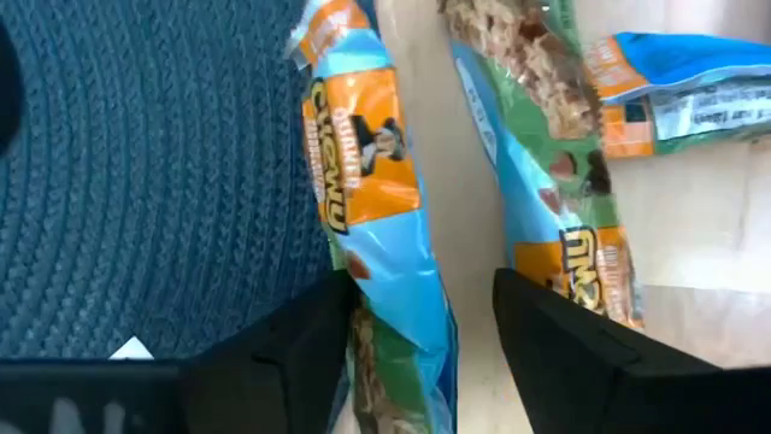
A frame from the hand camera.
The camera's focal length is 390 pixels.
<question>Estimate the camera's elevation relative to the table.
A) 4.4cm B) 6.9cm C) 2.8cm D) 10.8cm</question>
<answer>D</answer>
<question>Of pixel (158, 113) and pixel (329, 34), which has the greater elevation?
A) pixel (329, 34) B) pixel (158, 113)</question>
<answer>A</answer>
